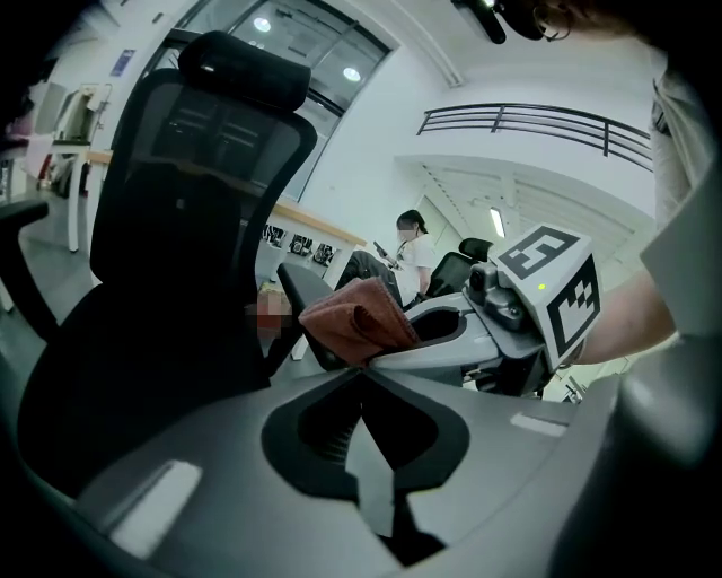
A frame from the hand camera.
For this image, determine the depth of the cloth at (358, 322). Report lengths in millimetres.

Maybe 136 mm.

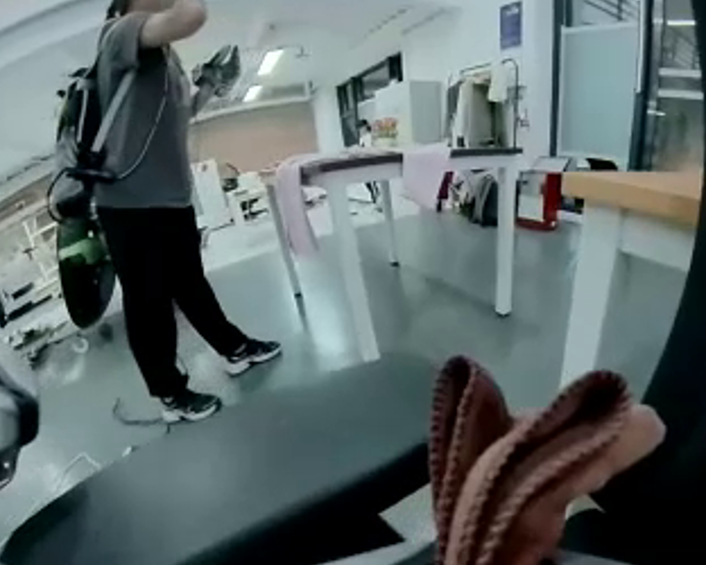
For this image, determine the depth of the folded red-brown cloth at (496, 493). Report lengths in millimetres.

Maybe 69 mm.

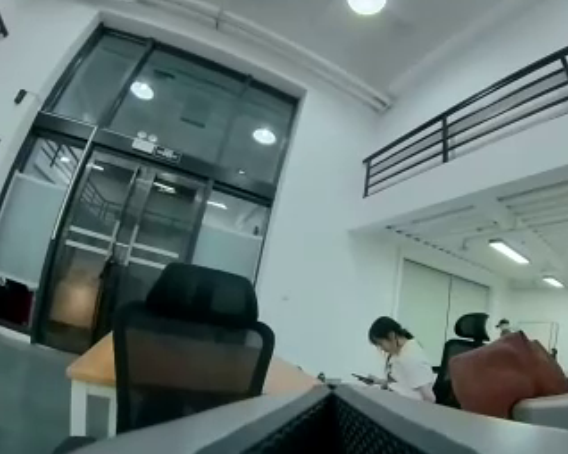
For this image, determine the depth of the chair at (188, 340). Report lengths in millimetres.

Maybe 789 mm.

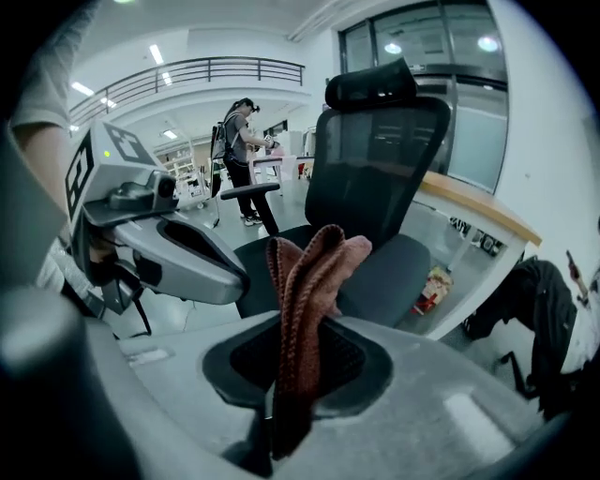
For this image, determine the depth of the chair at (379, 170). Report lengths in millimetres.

Maybe 379 mm.

